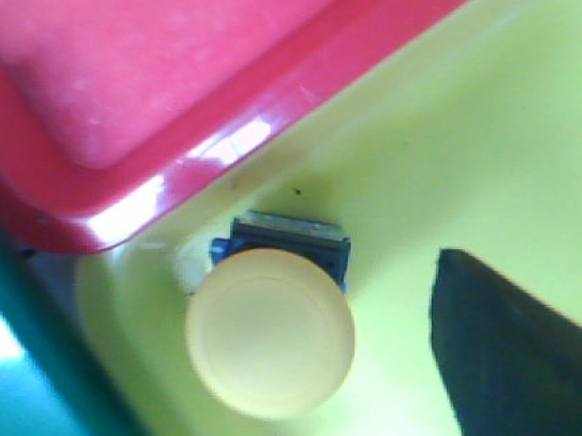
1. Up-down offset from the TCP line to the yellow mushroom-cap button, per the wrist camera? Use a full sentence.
In the gripper's frame, the yellow mushroom-cap button sits relative to its pointing line, up or down, at 2.4cm down.
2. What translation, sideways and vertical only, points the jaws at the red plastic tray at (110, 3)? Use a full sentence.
To point right at the red plastic tray, I need to shift 3.6cm left and 3.1cm up.
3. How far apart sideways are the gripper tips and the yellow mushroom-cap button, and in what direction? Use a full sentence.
For the fingers to line up with the yellow mushroom-cap button, the hand should shift 1.2cm right.
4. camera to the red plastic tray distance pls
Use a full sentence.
The red plastic tray lies at roughly 23.0cm from the camera.
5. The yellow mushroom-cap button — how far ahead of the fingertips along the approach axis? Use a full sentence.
Only counting the approach direction, the yellow mushroom-cap button is forward of the fingertip plane by 3.0cm.
